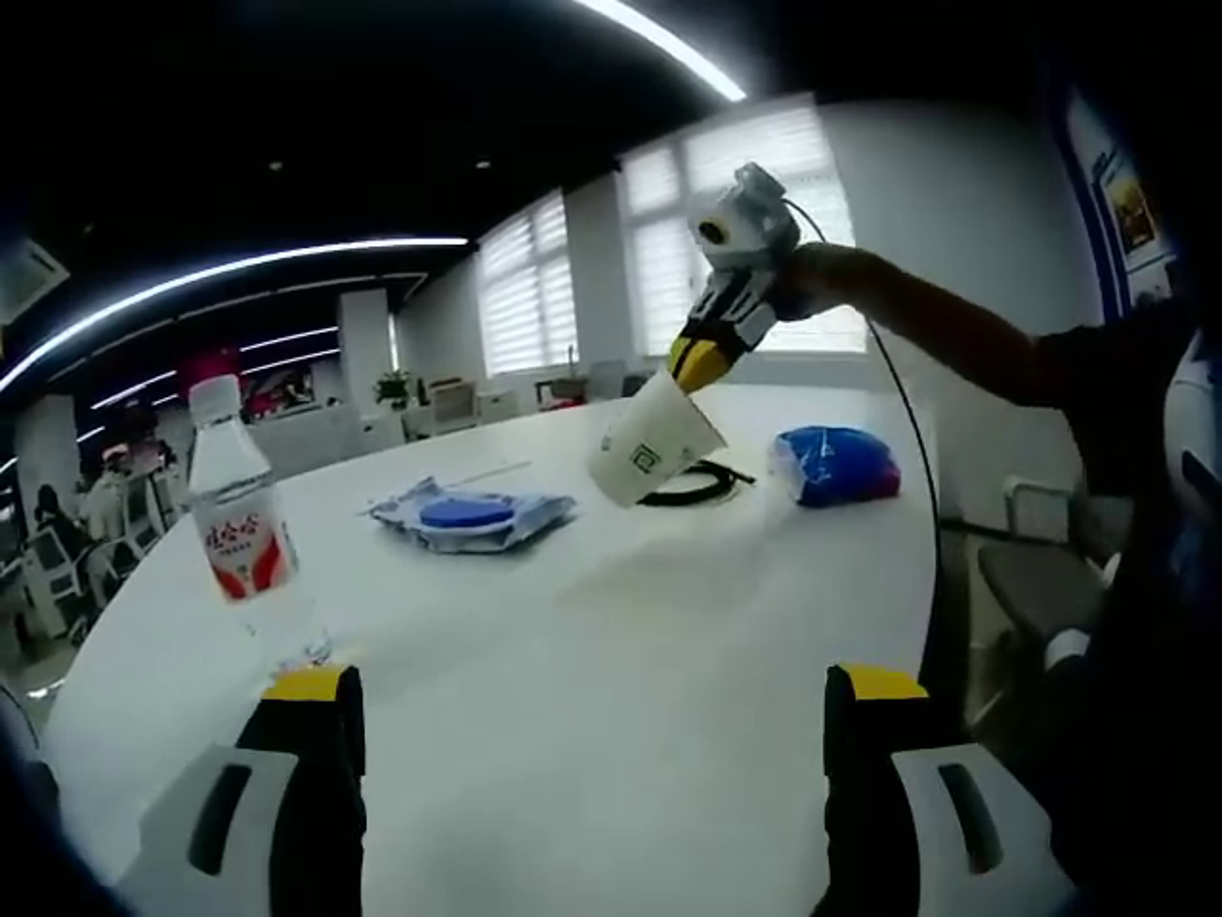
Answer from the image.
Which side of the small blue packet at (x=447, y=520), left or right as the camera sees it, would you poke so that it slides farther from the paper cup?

Right

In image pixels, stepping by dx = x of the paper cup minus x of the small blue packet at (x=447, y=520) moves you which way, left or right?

Right

